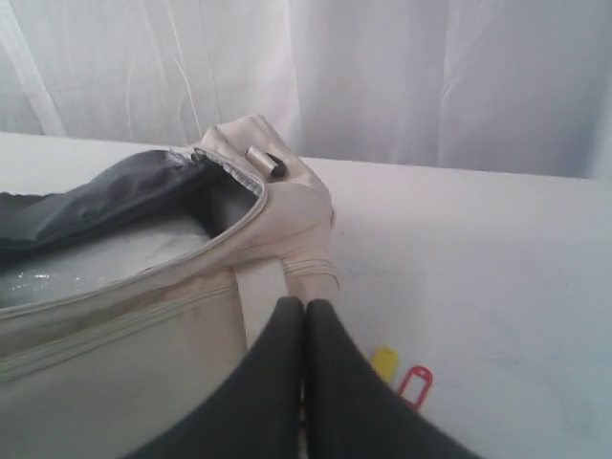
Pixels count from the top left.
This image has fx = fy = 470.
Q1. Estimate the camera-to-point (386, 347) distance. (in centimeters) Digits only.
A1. 49.3

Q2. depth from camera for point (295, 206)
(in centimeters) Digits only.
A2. 41.2

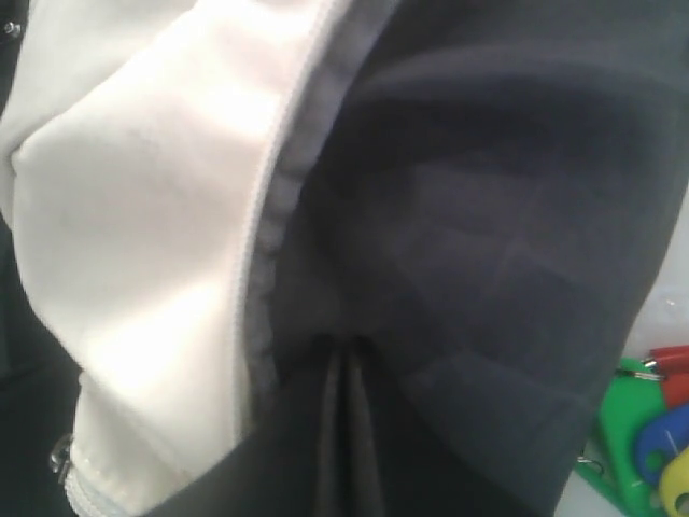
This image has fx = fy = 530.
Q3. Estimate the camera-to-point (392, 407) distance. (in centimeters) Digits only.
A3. 8.7

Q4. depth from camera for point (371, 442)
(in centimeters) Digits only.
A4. 7.6

